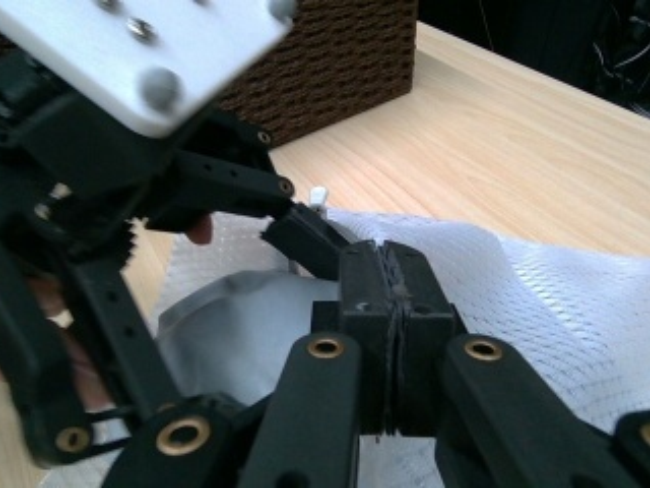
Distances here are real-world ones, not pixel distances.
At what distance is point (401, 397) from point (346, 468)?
0.039 meters

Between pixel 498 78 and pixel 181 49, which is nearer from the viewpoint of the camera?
pixel 181 49

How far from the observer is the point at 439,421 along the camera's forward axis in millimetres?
93

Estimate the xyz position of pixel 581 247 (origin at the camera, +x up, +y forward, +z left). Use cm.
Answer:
(-0.2, 28.7, -17.0)

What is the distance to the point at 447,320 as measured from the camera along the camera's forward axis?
94mm

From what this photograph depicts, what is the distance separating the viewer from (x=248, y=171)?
16.2 cm

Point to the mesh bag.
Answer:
(596, 306)

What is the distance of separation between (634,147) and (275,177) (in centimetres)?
33.3

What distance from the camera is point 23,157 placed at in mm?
85

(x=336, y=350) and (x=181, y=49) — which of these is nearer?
(x=181, y=49)

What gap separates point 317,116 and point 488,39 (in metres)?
1.274

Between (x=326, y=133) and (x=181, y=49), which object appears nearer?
(x=181, y=49)

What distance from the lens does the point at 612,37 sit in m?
1.276

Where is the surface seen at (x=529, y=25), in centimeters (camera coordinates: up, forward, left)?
(66.2, 131.5, -61.9)

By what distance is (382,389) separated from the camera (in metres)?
0.098

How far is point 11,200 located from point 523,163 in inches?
13.85

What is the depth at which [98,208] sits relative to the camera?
8.9 cm

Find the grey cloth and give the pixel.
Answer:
(228, 326)

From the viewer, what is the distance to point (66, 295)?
9.1 cm
